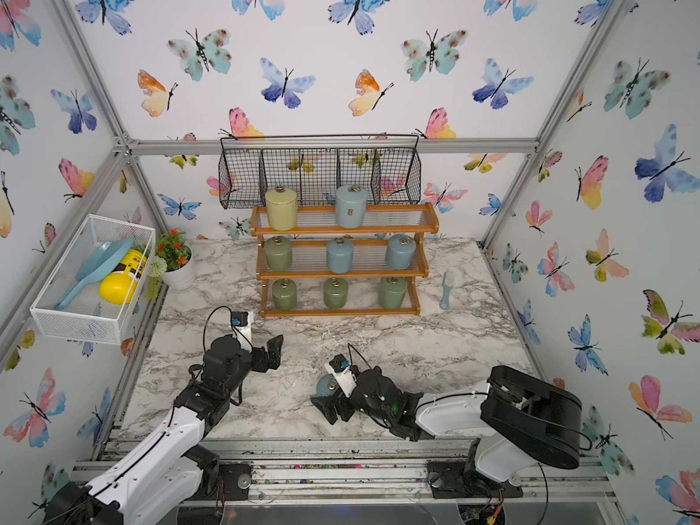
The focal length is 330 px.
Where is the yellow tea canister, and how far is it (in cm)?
(282, 202), 81.1 cm
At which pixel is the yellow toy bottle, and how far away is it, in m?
(120, 285), 0.710 m
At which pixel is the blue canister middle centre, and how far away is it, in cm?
(340, 250), 91.4 cm
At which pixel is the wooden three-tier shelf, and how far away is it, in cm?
(323, 259), 93.8 cm
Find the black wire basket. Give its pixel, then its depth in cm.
(388, 167), 98.9 cm
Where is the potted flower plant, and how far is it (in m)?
(173, 264), 1.033 m
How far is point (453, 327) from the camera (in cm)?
101.9
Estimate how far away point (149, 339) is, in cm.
100.4
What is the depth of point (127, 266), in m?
0.736
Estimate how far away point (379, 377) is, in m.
0.673
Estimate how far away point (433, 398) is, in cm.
62.0
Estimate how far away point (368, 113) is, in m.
0.903
